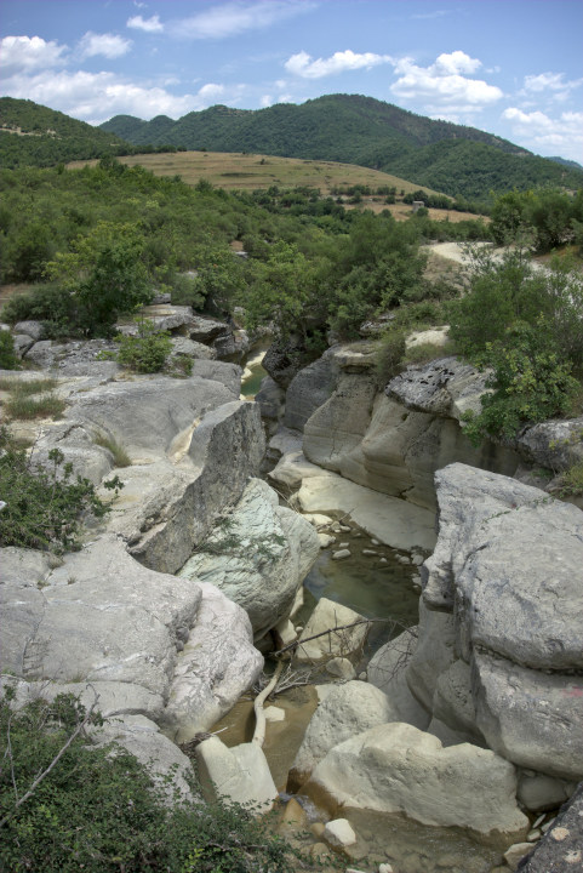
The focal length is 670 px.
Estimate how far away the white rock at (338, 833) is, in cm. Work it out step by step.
Endpoints: (323, 833), (355, 833)
Real size ~ 26.2 cm
Size in the image = 355 - 323 = 32 px
Distance from the camera = focal length * real size / size in the image = 670 * 26.2 / 32 = 548.6 cm
